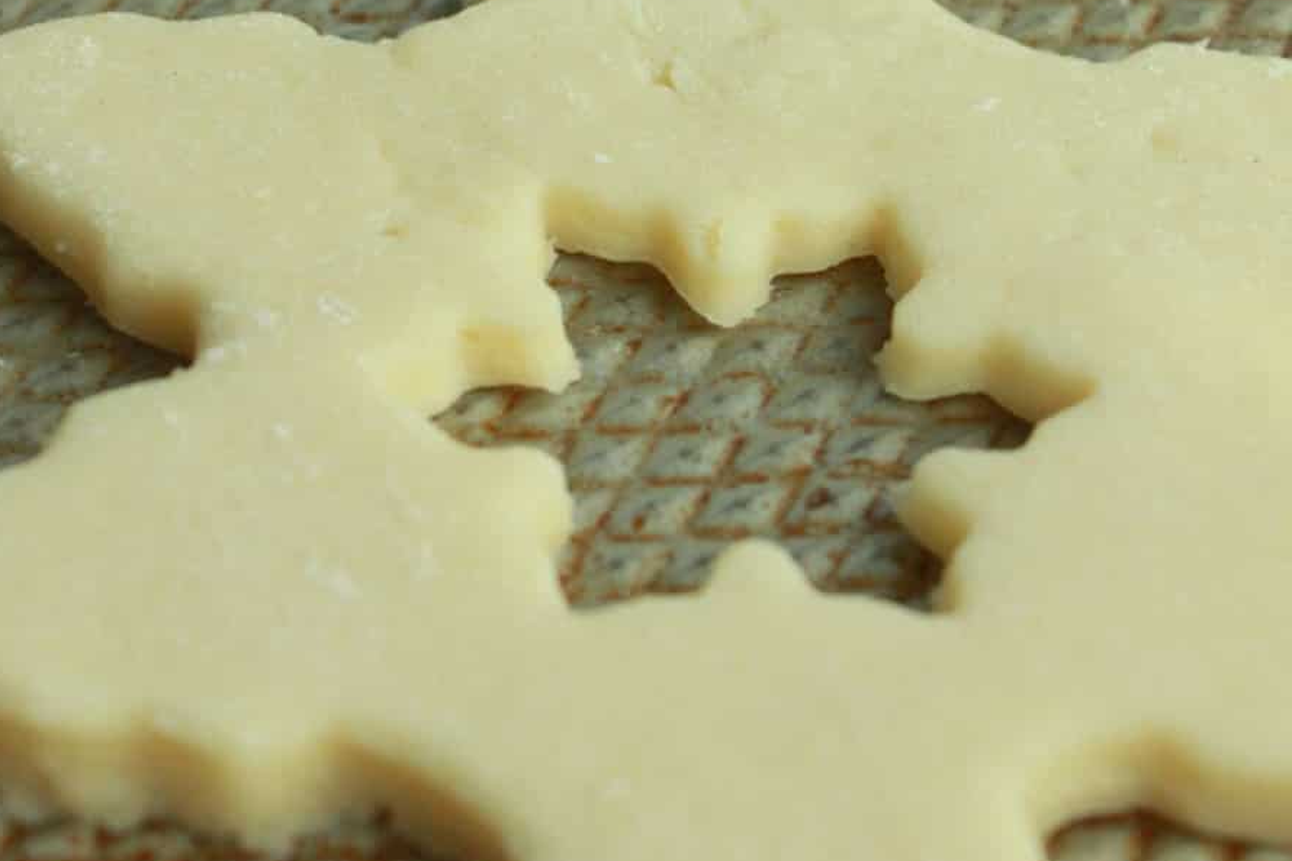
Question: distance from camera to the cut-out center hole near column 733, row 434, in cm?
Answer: It's about 25.2 cm away.

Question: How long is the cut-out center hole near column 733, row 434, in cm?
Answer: close to 2.8 cm

